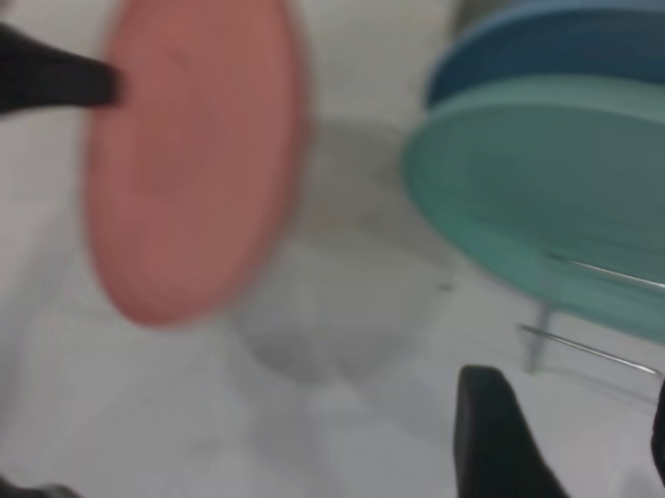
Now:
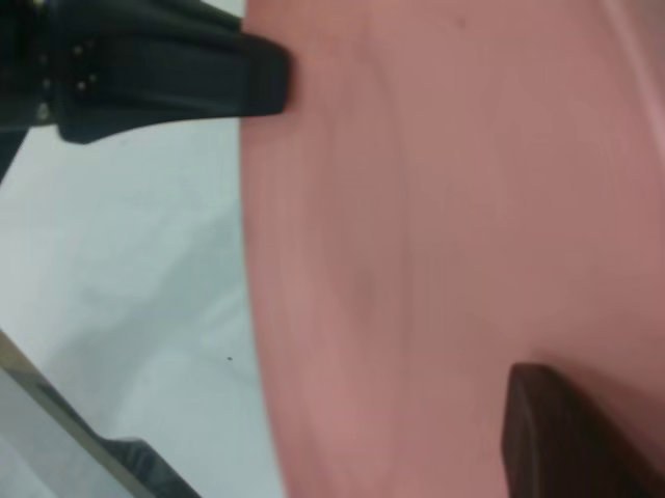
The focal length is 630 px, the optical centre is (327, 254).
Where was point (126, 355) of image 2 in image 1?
[29, 410]
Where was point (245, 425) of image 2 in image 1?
[157, 465]
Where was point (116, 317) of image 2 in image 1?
[17, 374]
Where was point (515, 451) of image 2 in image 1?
on the gripper
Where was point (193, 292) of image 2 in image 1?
[99, 343]
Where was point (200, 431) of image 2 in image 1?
[111, 475]
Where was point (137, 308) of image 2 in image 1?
[39, 363]
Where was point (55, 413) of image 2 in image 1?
out of view
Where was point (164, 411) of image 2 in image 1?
[73, 460]
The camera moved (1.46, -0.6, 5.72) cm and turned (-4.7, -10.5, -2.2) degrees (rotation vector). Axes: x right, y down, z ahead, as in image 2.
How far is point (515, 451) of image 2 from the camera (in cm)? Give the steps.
In image 1: it moves with the camera, so can't triangulate
Estimated depth ≈ 11.6 cm
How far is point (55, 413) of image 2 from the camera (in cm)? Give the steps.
In image 1: out of view, so can't triangulate
Estimated depth ≈ 69.1 cm
